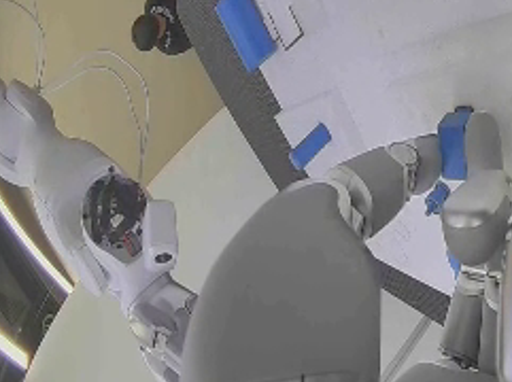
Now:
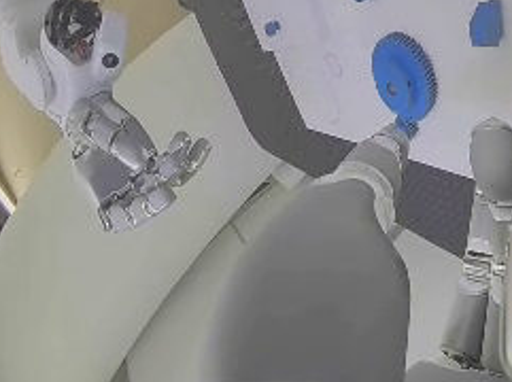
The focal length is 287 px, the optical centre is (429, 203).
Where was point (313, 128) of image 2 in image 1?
[378, 261]
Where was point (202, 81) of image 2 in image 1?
[250, 167]
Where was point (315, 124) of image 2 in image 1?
[380, 257]
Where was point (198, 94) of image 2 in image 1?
[247, 179]
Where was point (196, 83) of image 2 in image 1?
[244, 169]
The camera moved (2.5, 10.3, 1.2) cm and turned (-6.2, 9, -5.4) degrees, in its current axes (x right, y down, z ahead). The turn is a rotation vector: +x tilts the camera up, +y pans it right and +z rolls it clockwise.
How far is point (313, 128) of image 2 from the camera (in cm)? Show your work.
Match in image 1: (378, 261)
Lens distortion: too large to triangulate
Estimated depth ≈ 39.9 cm
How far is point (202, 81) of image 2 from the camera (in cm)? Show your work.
Match in image 1: (250, 167)
Lens distortion: too large to triangulate
Estimated depth ≈ 108.9 cm
